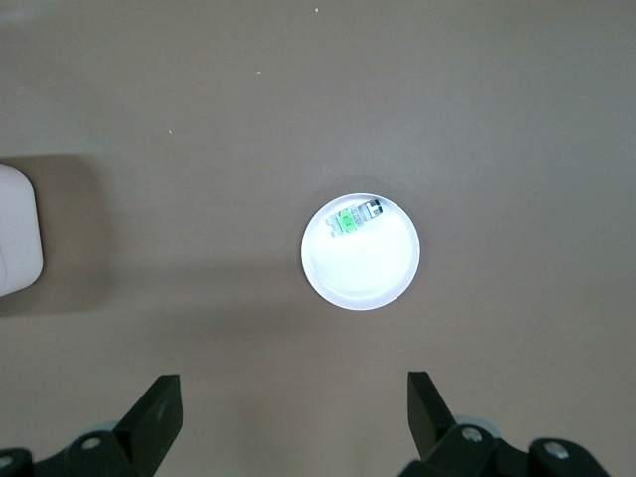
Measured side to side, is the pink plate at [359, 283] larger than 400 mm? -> nope
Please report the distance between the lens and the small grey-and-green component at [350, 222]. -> 579 mm.
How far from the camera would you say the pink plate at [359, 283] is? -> About 618 mm.
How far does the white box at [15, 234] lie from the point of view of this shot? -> Somewhere near 555 mm.
